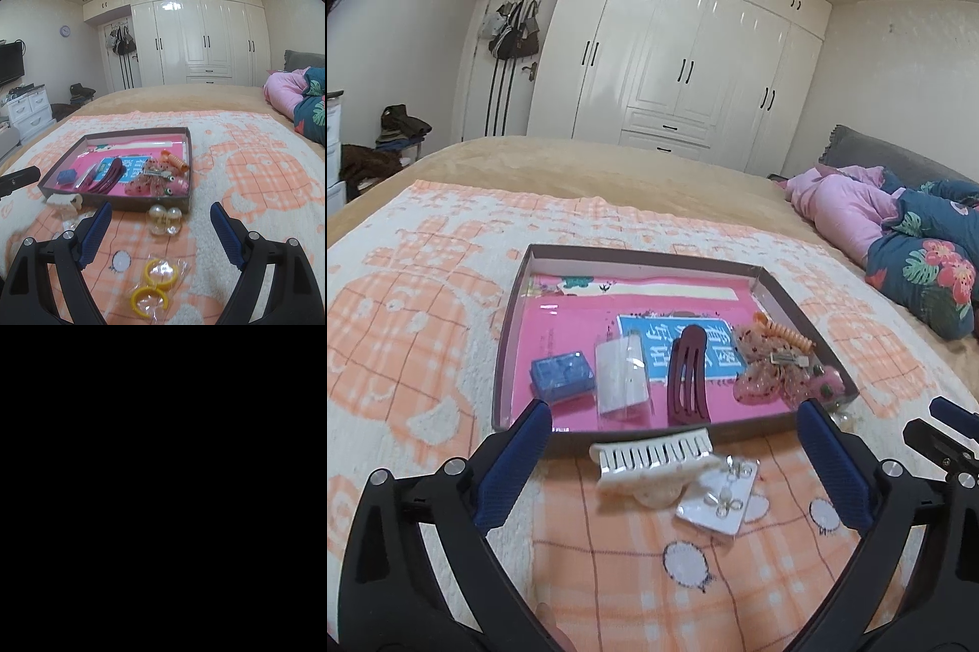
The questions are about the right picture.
Question: Please tell me the depth of the tray at (766, 287) as seen from the camera. Report lengths in centimetres. Leave out the unit.
Answer: 38.9

Question: Check whether the distance from the camera to the spot at pixel (647, 492) exceeds 8 cm.
Answer: Yep.

Question: Which lies at the greater depth: the spot at pixel (446, 225) or the spot at pixel (676, 222)?
Answer: spot at pixel (676, 222)

Question: Find the real distance, not the image one, between the spot at pixel (817, 317) and the tray at (766, 287). Report lengths in centimetres. Leave out the unit.
Answer: 9.6

Question: 70 cm — is the spot at pixel (565, 161) closer than that to the camera?
Answer: Nope.

